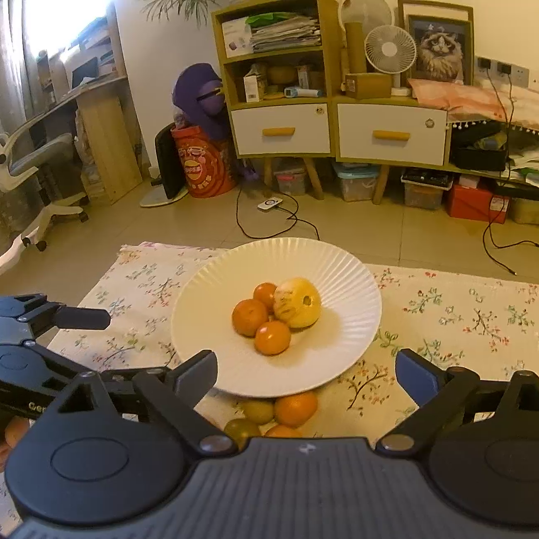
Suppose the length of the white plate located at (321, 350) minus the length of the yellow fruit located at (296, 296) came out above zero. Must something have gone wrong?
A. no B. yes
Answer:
A
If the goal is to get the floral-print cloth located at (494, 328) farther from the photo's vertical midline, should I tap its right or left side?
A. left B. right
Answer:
A
